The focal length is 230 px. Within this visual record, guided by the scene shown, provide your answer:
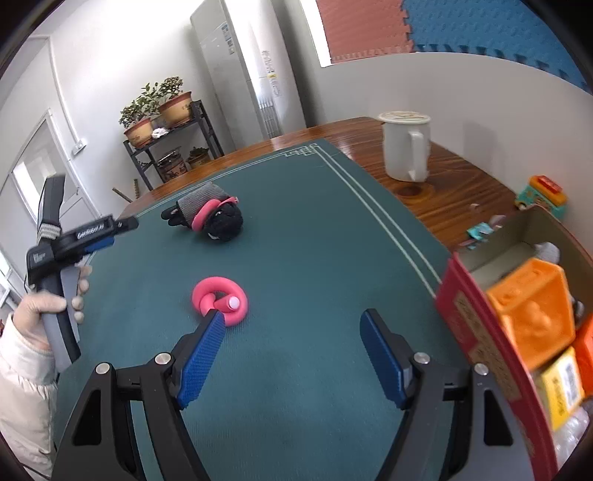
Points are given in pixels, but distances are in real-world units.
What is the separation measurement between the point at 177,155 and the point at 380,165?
151.4cm

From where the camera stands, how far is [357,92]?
65.9cm

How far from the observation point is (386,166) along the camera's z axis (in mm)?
331

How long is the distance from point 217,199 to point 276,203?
0.10 meters

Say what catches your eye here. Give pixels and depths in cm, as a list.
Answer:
- white mug (406,148): 27.2 cm
- wooden table (445,192): 27.1 cm
- red box (478,326): 10.5 cm

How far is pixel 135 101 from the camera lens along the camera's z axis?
1062 mm

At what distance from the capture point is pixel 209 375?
17.3 centimetres

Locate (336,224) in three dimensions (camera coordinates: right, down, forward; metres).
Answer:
(0.056, -0.035, 0.276)

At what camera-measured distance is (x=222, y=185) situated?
483 millimetres

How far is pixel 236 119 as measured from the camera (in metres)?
1.25

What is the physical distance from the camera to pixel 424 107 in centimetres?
38.2

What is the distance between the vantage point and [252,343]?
7.46 inches

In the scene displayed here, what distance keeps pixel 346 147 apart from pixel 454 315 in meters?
0.44

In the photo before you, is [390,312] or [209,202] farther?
[209,202]

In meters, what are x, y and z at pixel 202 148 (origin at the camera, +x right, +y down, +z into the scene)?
(-0.683, -0.803, 1.529)

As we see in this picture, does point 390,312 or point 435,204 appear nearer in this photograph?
point 390,312

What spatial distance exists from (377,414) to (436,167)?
1.286 ft

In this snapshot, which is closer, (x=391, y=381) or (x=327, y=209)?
(x=391, y=381)
